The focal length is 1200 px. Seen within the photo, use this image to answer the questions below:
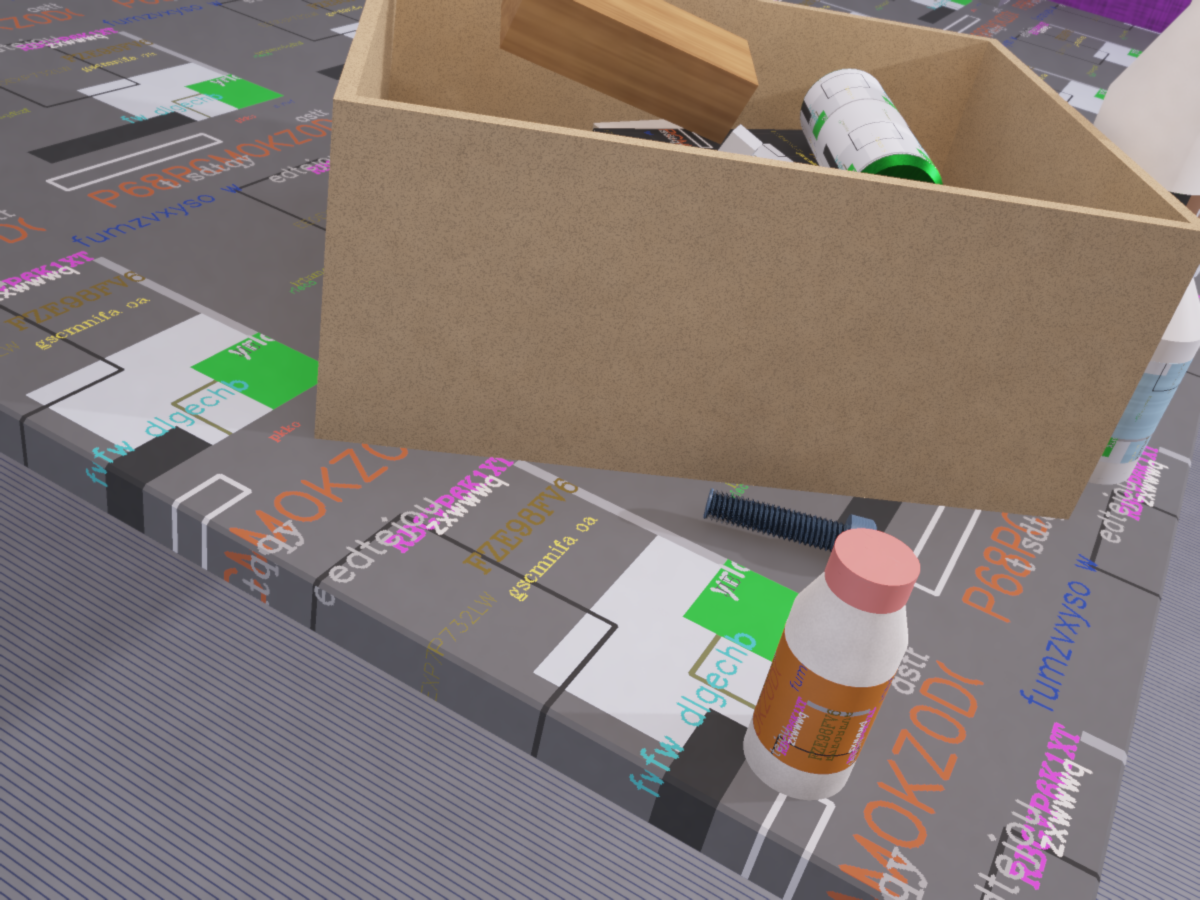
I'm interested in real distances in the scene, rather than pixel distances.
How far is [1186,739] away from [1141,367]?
110.1 centimetres

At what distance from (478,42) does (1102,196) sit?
0.39 m

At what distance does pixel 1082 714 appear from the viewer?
0.52m

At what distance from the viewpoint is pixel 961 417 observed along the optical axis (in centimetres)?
60.2

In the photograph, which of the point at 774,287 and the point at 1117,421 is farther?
the point at 1117,421

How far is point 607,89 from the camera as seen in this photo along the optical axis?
0.70m

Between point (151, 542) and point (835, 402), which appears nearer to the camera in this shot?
point (835, 402)

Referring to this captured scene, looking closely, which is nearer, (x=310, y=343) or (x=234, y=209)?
(x=310, y=343)

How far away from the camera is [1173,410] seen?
0.78 metres

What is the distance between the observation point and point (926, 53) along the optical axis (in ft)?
2.59

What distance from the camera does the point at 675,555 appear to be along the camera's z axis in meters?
0.56

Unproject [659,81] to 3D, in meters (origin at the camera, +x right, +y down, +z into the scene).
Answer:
(0.035, -0.214, 0.696)

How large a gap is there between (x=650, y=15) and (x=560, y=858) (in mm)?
828

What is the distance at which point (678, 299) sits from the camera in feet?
1.81

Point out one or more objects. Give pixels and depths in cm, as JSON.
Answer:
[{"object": "block", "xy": [638, 56], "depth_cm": 68.4}, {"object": "bolt", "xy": [781, 520], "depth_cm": 57.0}]

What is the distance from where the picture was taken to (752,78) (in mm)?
703

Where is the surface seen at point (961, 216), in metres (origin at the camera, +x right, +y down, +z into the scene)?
(0.162, -0.105, 0.537)

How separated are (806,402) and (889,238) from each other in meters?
0.09
